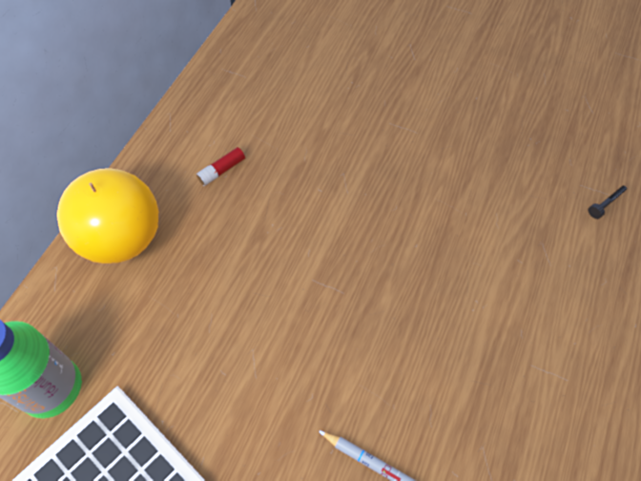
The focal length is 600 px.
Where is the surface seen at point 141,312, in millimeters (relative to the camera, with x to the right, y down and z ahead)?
(-155, 62, 524)

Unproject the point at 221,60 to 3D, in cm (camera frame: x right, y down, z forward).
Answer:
(-11.1, -20.2, 67.7)

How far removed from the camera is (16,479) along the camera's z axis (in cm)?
44.3

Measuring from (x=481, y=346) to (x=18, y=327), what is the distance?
0.357 metres

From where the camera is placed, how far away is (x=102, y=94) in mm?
1081

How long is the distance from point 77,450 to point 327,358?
20.3 cm

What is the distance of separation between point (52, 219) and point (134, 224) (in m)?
0.658

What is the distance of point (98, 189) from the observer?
496mm

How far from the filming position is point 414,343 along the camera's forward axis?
0.508 meters

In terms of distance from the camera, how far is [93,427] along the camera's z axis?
45.9cm

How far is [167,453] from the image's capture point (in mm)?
451

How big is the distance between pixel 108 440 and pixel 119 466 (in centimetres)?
2.2

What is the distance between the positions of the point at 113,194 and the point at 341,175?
0.217m

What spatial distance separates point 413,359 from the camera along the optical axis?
50.1 centimetres

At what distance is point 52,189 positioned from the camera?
3.432 feet

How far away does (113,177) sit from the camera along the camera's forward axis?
50.7 centimetres

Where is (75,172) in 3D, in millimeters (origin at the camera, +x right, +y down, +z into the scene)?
(-441, -123, 1088)
